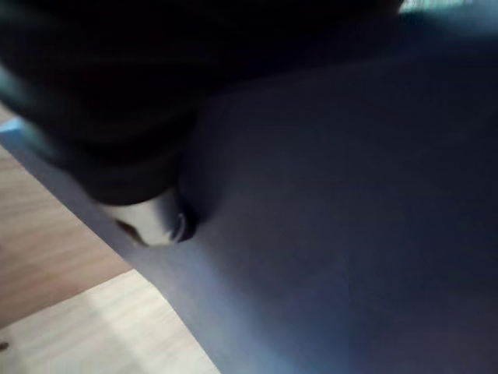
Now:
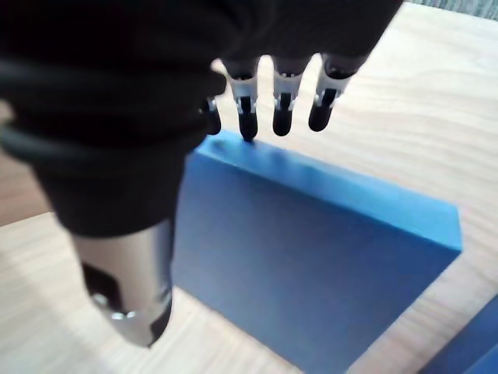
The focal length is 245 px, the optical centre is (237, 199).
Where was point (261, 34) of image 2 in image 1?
moved
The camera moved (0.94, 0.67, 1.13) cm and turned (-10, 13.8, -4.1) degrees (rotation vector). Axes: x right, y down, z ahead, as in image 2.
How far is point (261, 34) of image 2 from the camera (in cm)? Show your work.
In image 1: it moved, so can't triangulate
Depth ≈ 7.1 cm
